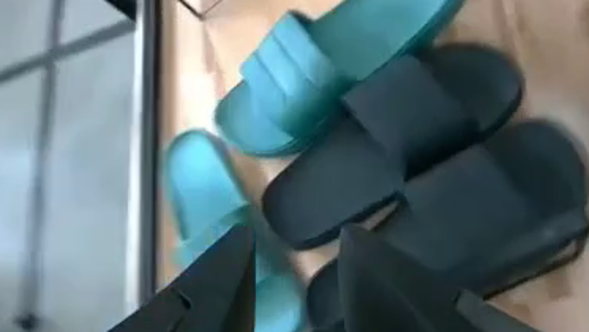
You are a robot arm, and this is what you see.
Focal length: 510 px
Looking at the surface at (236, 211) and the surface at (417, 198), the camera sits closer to the surface at (417, 198).
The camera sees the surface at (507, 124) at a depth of 409 mm.
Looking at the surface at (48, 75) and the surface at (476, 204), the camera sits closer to the surface at (476, 204).
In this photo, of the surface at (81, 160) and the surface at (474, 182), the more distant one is the surface at (81, 160).
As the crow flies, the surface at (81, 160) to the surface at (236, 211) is 1770 mm.
